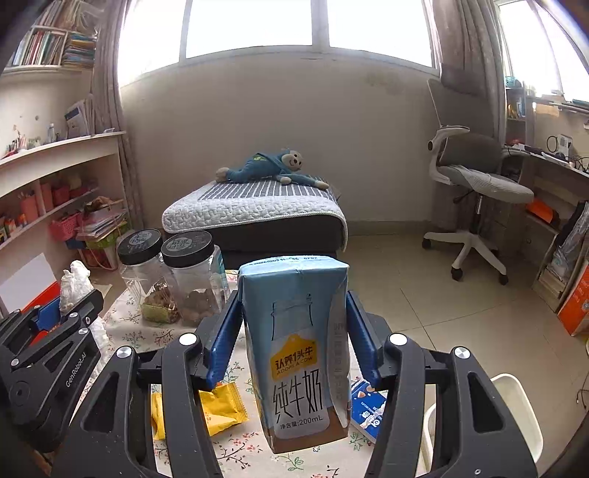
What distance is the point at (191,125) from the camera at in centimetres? 102.0
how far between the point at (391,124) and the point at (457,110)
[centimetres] 41.4
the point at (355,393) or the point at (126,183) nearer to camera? point at (355,393)
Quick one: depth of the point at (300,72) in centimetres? 92.9
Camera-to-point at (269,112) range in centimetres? 102.1
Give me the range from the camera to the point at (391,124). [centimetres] 105.0
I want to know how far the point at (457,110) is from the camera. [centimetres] 85.4
